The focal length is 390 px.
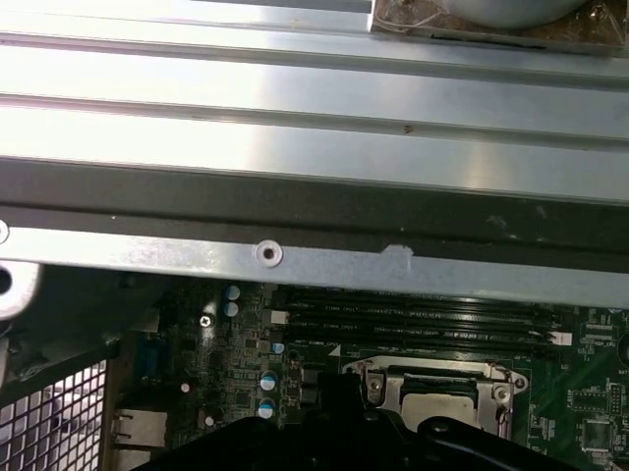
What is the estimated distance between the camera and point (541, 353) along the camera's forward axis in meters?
0.211

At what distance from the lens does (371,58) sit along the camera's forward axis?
0.813 ft

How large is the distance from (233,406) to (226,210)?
17.6 centimetres

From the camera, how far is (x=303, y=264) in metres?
0.070

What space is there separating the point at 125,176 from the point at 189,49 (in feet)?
0.695

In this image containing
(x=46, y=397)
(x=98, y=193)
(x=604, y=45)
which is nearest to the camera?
(x=98, y=193)

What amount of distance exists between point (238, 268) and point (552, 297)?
0.186 feet

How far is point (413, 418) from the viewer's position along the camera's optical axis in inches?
8.09

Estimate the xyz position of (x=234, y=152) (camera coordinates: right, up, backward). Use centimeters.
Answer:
(-4.8, 5.4, -24.1)

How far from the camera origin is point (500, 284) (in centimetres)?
7.0

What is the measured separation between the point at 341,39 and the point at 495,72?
10.1 centimetres

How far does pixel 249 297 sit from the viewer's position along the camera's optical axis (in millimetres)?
217

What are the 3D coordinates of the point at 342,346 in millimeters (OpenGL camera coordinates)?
(17, -59, -215)

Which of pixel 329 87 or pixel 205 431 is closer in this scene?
pixel 205 431

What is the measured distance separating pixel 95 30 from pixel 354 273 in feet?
0.870

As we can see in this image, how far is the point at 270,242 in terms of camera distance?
0.228ft

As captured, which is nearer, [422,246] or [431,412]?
[422,246]

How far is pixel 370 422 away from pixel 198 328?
133mm

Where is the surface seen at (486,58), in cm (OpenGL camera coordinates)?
(11.2, 11.7, -24.8)

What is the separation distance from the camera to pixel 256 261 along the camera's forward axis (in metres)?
0.070

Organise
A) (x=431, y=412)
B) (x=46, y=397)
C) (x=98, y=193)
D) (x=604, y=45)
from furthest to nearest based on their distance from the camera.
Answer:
(x=604, y=45) → (x=431, y=412) → (x=46, y=397) → (x=98, y=193)

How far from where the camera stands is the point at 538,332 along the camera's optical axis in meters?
0.210

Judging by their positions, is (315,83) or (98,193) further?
(315,83)
